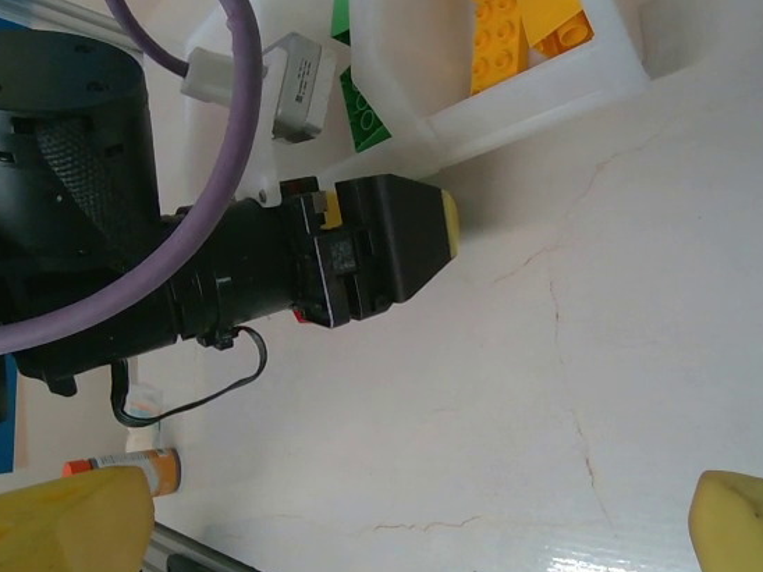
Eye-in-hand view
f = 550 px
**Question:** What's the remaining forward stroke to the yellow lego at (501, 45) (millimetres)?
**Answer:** 258 mm

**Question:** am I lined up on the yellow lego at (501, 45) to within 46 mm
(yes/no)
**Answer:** No

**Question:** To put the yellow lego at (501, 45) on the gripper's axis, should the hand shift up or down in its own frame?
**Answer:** Up

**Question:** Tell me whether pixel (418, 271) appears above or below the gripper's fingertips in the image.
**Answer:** Above

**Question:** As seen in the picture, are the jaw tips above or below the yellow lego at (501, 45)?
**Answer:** Below

